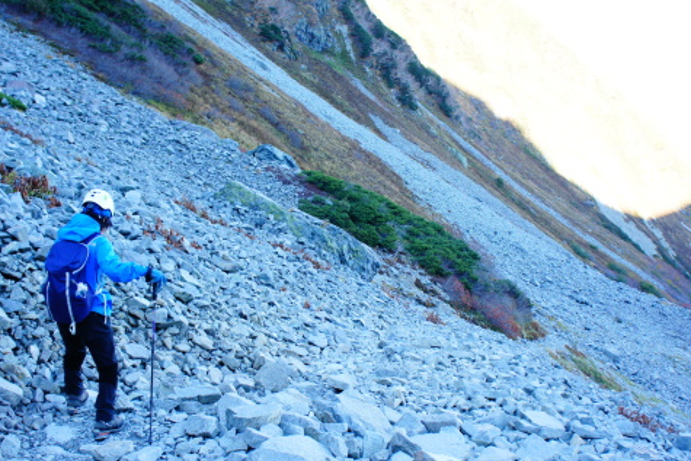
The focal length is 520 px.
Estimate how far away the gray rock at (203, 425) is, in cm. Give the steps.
Edge pixels: (184, 425), (218, 426)
Physical size ~ 33.7 cm
Size in pixels = sqrt((218 - 184)**2 + (426 - 425)**2) = 34 px
Depth = focal length * physical size / size in pixels = 520 * 33.7 / 34 = 515.4 cm
